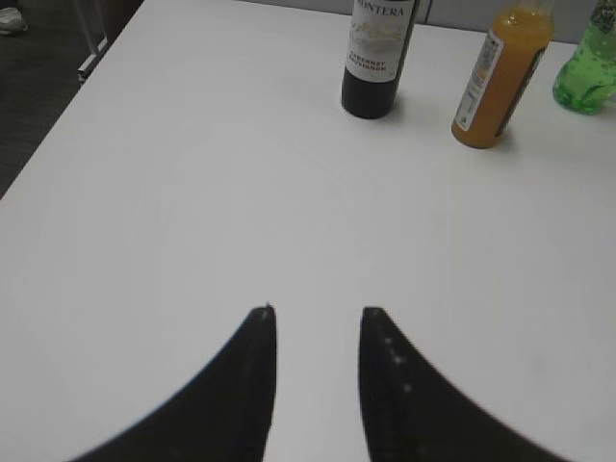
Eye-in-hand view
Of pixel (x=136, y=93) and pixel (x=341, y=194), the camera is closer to pixel (x=341, y=194).
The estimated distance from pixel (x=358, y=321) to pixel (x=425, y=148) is 23 centimetres.
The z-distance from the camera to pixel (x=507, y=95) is 46 centimetres.
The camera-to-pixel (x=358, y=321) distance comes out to 38 centimetres.
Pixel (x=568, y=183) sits 49 centimetres from the camera.
